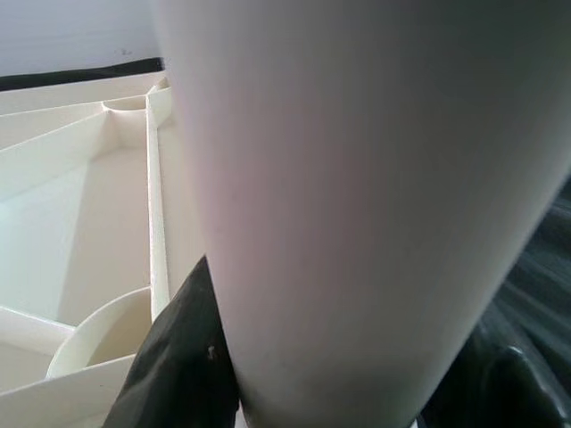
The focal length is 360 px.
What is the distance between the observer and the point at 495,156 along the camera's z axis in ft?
0.145

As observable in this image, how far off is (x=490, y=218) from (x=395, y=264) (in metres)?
0.014

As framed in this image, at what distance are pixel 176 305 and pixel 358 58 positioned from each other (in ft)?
0.166

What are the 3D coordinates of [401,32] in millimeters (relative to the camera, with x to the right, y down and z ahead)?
(12, -19, 38)

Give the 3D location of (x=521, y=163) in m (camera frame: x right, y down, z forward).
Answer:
(0.030, -0.006, 0.046)

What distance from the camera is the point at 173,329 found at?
6.0 centimetres

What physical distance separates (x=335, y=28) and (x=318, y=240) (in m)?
0.027

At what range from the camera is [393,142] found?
1.69 inches

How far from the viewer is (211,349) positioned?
5.9cm

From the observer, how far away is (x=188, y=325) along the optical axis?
0.198 feet

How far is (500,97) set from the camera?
0.133 feet

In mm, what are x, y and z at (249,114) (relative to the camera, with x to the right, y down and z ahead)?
(-5, -12, 46)

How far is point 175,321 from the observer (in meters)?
0.061

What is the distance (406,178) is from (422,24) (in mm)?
17

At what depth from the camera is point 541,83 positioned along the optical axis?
4.0 centimetres

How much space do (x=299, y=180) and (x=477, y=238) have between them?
0.088 feet

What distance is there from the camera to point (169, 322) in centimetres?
6.2
